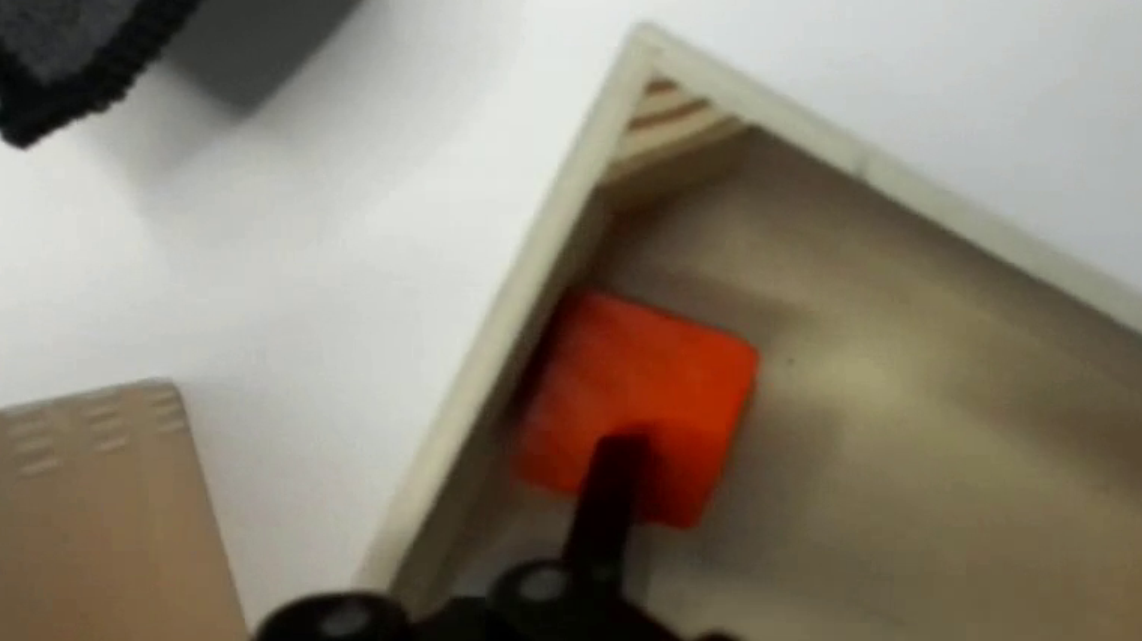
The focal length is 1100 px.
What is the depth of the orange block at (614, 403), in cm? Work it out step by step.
Actual span ≈ 3.2 cm
Endpoints: (536, 376), (730, 444)
Span in pixels = sqrt((730 - 536)^2 + (444 - 376)^2) = 206 px
Depth = focal length * actual span / span in pixels = 1100 * 3.2 / 206 = 17.1 cm
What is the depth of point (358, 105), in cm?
18.8
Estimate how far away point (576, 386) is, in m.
0.173
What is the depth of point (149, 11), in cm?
14.7
